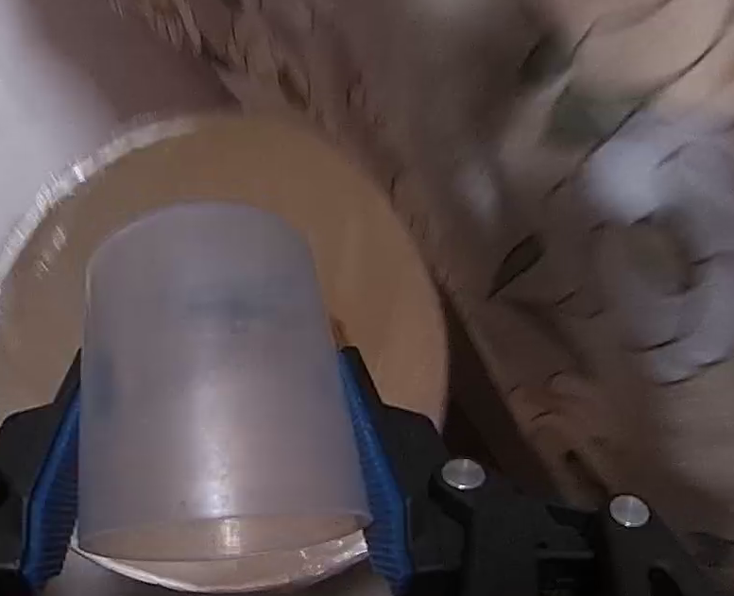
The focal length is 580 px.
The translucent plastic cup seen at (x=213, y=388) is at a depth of 8.3 cm.
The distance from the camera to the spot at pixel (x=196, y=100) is 63.2 cm.
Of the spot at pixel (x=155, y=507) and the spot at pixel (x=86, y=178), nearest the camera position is the spot at pixel (x=155, y=507).
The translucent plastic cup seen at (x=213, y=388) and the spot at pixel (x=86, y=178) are 25.5 cm apart.
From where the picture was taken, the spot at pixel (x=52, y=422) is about 8.3 cm away.
